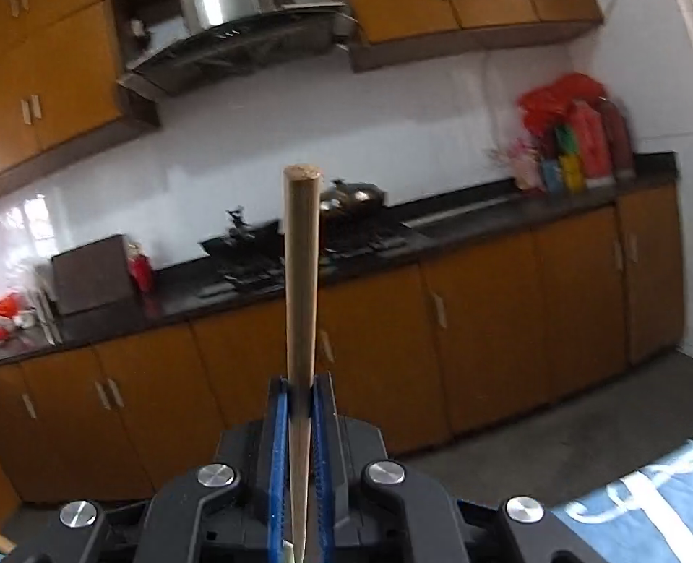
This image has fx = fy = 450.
the point at 651,87 z-depth:
1.40 metres
distance from camera to the point at 264,298:
1.39 metres
estimated depth of the point at 127,140:
1.77 metres
d(the point at 127,140, the point at 264,298):
1.07 metres
